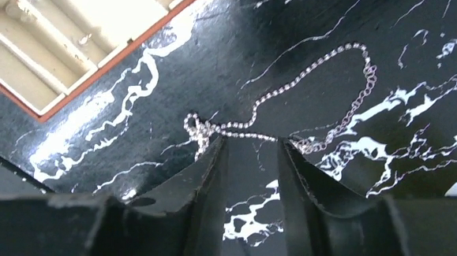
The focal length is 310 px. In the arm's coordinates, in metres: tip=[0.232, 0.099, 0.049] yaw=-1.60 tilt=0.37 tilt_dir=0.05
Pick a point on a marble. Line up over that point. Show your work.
Marble: pixel (410, 4)
Going straight down, the gripper lands at: (254, 100)
Gap right in the picture ≈ 0.078 m
Gap up in the picture ≈ 0.057 m
Picture right, in the arm's axes = (cos(yaw), sin(yaw)) = (cos(-1.60), sin(-1.60)) = (-0.029, -1.000)
Picture up, in the arm's axes = (-sin(yaw), cos(yaw)) = (1.000, -0.029)
Move = gap right · picture right + gap up · picture up = 0.078 · (-0.029, -1.000) + 0.057 · (1.000, -0.029) = (0.055, -0.080) m
New position = tip + move = (0.232, 0.099) + (0.055, -0.080) = (0.287, 0.019) m
Length of the move = √(0.055² + (-0.080)²) = 0.097 m
Lined up already (within 0.02 m)? 0.097 ≥ 0.02, so no
